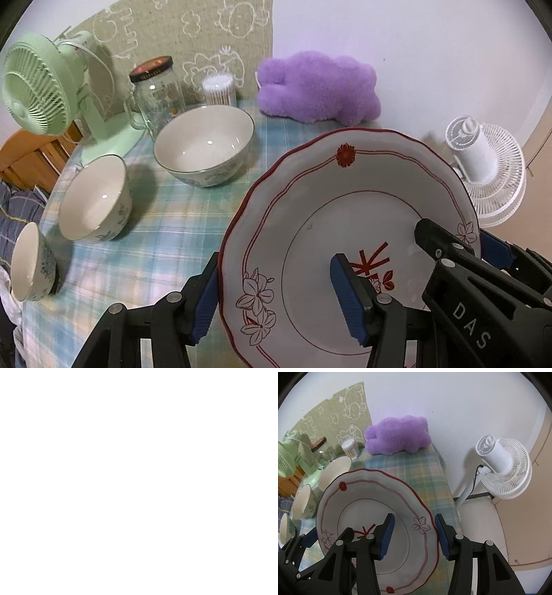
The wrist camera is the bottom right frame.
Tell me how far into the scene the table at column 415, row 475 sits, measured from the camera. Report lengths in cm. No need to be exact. Approx. 29 cm
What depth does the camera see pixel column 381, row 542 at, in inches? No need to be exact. Approx. 3 in
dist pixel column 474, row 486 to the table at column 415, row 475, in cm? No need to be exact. Approx. 33 cm
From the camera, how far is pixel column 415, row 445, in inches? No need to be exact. Approx. 12 in
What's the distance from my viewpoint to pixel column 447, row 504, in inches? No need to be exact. Approx. 9 in
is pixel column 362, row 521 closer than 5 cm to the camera No
